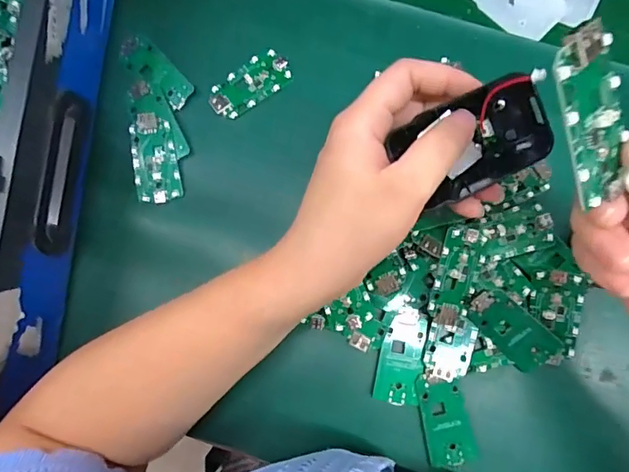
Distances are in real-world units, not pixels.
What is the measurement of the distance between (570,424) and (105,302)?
0.355m

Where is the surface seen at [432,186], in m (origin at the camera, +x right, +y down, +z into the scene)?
(0.051, -0.021, 0.199)

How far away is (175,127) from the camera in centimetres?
34.4

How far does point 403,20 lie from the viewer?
348 mm

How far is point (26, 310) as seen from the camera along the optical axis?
0.288 m

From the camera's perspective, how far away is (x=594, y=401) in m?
0.330

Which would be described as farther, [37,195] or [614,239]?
[37,195]

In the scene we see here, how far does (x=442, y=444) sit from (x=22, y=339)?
0.895ft

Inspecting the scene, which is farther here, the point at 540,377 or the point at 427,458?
the point at 540,377

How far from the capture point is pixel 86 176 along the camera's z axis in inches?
13.29

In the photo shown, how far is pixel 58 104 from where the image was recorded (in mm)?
294

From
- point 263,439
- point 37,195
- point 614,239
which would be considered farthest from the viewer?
point 263,439

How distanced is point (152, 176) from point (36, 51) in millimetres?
101

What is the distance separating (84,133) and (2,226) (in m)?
0.091

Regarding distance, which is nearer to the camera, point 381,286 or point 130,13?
point 381,286

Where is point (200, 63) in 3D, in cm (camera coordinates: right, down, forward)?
(-8.5, -13.0, 35.0)

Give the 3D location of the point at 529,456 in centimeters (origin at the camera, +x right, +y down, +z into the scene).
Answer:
(16.6, 17.0, 34.9)

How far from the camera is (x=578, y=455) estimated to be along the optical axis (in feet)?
1.084

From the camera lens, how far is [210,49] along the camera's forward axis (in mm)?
350

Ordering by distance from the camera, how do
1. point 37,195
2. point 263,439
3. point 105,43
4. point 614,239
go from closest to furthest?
point 614,239
point 37,195
point 263,439
point 105,43

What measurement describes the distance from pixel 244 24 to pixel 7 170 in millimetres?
190

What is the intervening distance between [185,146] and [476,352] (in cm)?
25.3

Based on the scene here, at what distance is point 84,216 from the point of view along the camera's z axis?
1.104ft
